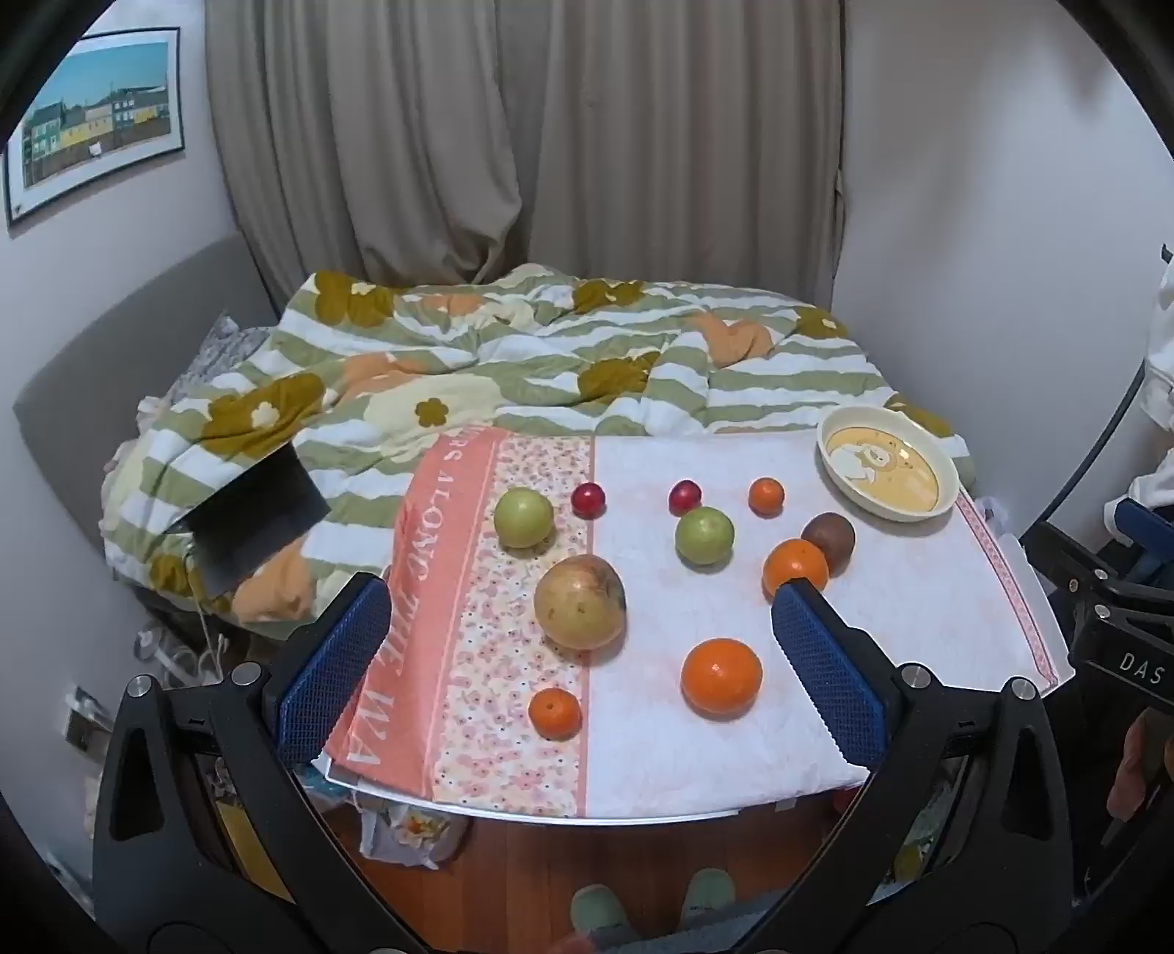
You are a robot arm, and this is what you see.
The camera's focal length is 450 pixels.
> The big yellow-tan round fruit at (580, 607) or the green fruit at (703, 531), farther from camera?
The green fruit, I'd say.
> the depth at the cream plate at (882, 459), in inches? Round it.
Maybe 19 inches.
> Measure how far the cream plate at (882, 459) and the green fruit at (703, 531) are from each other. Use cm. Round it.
Just about 30 centimeters.
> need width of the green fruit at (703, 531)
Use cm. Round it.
My estimate is 5 centimeters.
